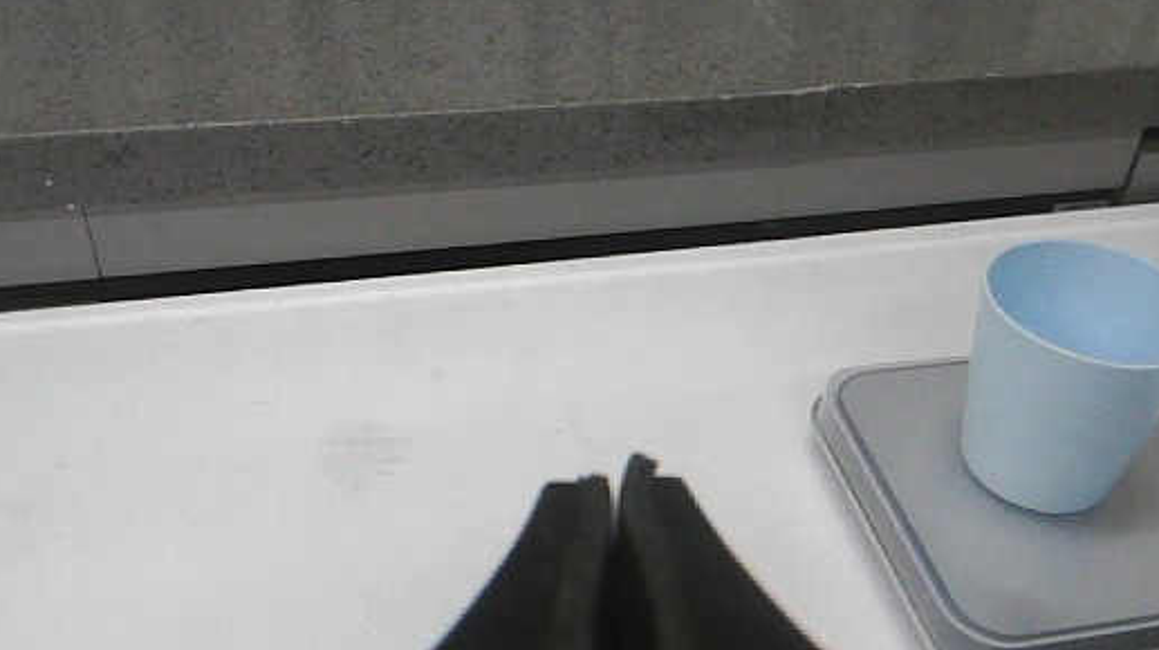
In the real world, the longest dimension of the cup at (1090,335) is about 10.0 centimeters.
